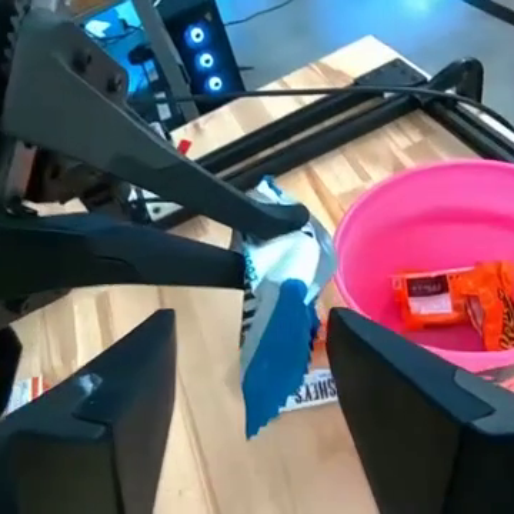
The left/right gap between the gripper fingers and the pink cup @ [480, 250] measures one hundred seventy-nine millimetres right.
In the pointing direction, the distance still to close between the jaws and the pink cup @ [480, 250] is two hundred twenty-five millimetres.
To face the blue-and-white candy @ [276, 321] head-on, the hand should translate zero millimetres right and eleven millimetres up.
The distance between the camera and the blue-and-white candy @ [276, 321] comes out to ninety-two millimetres.
